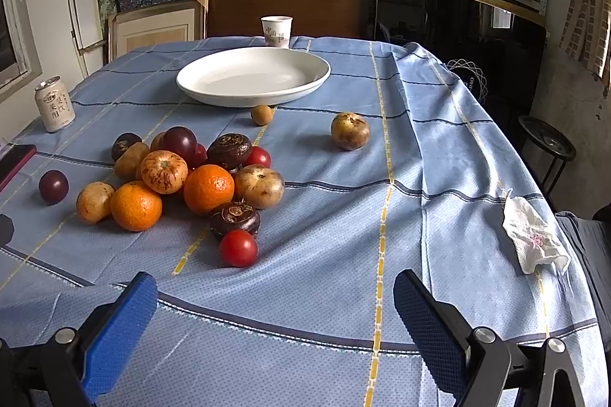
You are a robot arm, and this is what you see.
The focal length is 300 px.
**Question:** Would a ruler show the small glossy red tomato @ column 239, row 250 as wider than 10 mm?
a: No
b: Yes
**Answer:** b

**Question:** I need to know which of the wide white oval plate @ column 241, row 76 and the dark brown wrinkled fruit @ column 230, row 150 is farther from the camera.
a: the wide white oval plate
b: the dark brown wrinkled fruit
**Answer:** a

